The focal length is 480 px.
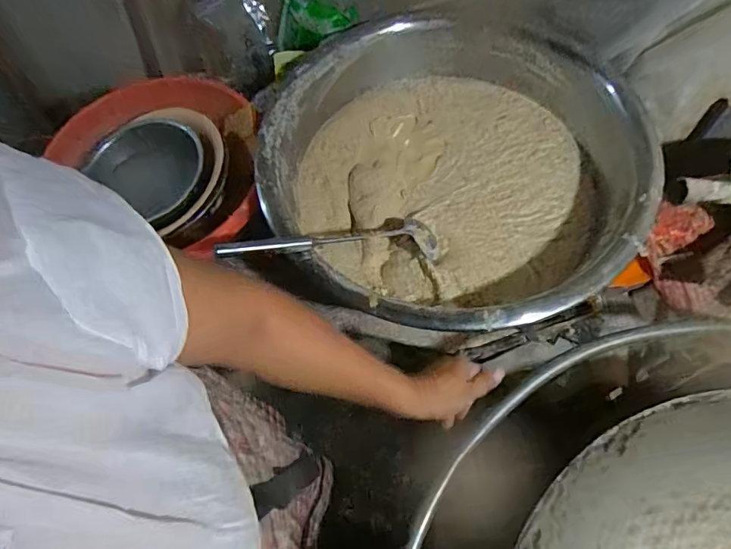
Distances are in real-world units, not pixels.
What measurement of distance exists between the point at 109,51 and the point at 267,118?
0.60m

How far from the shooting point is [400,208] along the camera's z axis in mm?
825

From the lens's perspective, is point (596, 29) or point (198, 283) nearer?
point (198, 283)

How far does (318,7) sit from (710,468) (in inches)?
37.66

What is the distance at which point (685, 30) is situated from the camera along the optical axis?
73.2 cm

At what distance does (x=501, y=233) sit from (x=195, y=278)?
54.2 cm

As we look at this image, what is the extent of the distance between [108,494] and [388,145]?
0.74m

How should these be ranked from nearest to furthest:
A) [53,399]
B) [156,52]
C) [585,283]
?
[53,399], [585,283], [156,52]

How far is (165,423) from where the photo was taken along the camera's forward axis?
0.866 ft

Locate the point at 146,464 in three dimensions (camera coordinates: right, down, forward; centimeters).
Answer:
(-11.3, 9.8, 24.7)

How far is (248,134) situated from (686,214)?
75.4 cm

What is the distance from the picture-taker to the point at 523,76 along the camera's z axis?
2.954 feet

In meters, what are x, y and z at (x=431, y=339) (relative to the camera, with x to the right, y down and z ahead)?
(0.107, 0.105, 0.781)

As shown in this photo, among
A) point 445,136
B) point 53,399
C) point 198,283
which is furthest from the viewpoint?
point 445,136

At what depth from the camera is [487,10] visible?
0.85 metres

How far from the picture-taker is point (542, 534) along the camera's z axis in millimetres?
479

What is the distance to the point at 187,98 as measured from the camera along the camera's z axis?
33.92 inches

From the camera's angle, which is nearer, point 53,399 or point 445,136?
point 53,399

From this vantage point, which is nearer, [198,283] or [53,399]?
[53,399]

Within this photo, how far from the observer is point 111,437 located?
0.763 feet

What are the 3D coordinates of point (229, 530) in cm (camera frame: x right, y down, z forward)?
(-7.7, 14.6, 27.4)

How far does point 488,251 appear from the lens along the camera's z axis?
764 millimetres

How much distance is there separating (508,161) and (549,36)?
23.5 centimetres
